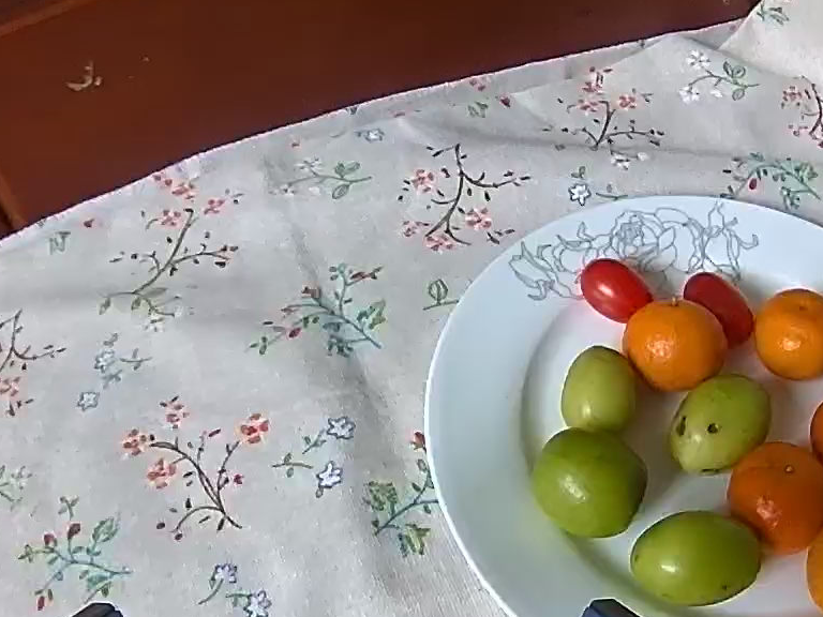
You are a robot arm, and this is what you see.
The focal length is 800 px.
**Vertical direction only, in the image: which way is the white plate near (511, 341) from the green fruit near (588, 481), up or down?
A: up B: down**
A

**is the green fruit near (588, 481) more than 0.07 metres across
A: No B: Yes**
A

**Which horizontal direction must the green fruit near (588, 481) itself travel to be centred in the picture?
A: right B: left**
B

